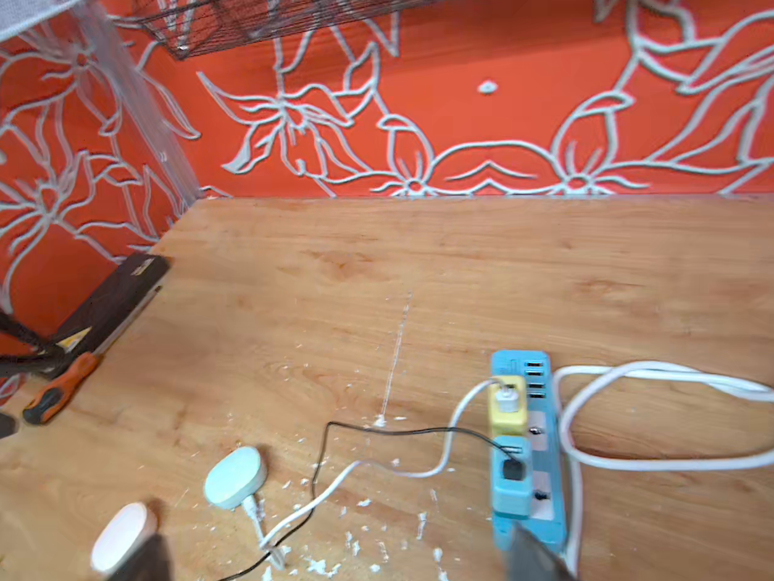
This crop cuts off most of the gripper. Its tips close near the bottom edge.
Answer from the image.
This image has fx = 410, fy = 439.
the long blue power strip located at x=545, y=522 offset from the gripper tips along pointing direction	142 mm
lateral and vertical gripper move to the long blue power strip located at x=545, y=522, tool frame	144 mm right; 164 mm down
